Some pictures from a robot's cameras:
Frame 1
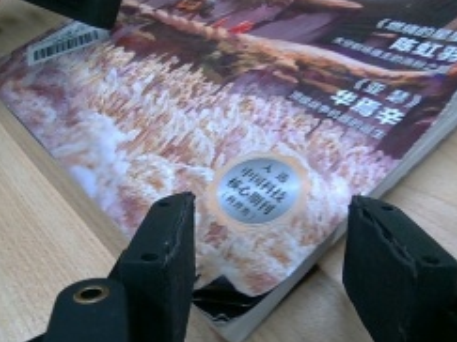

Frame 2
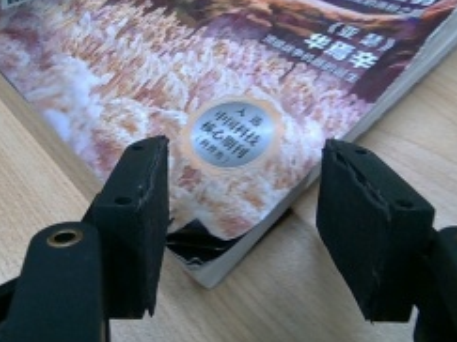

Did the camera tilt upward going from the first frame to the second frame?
no
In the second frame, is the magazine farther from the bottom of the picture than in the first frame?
yes
